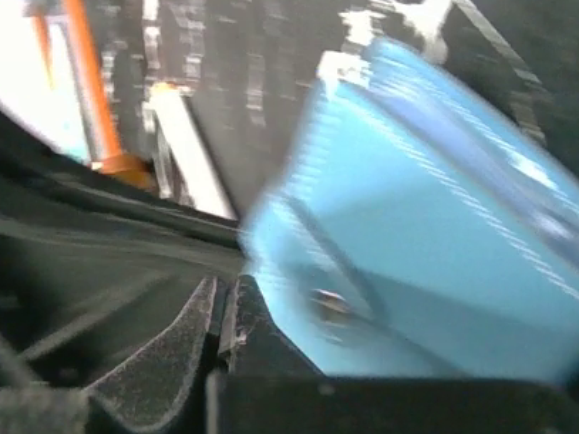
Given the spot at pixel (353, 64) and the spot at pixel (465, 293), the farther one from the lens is the spot at pixel (353, 64).
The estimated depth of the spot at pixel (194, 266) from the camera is 17 centimeters.
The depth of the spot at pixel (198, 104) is 30 centimeters.
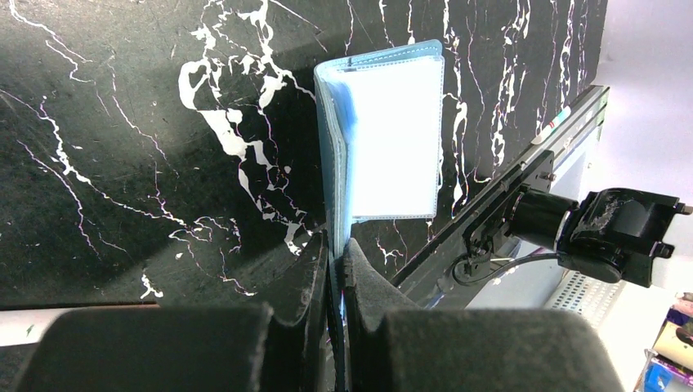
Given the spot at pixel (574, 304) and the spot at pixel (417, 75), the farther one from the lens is the spot at pixel (574, 304).
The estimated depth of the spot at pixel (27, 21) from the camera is 12 centimeters.
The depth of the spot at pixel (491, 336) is 3 centimeters.
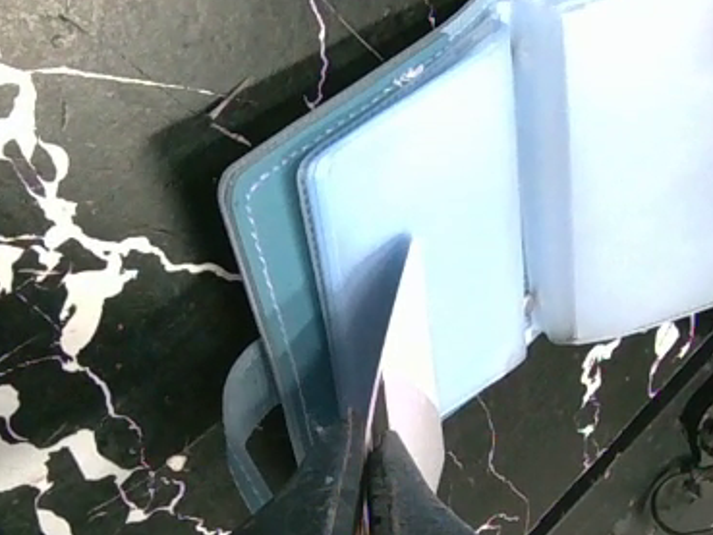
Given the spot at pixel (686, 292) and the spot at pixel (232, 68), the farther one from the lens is the spot at pixel (686, 292).
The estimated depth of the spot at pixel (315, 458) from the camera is 12 centimeters.
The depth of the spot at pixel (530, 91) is 19 centimeters.
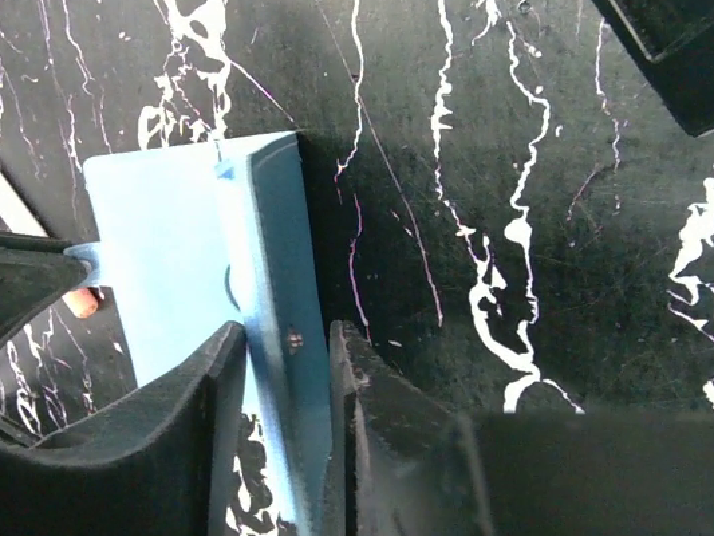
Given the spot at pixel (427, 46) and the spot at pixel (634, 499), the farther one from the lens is the spot at pixel (427, 46).
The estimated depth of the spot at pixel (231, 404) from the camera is 12 centimeters.
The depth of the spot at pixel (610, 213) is 14 centimeters.
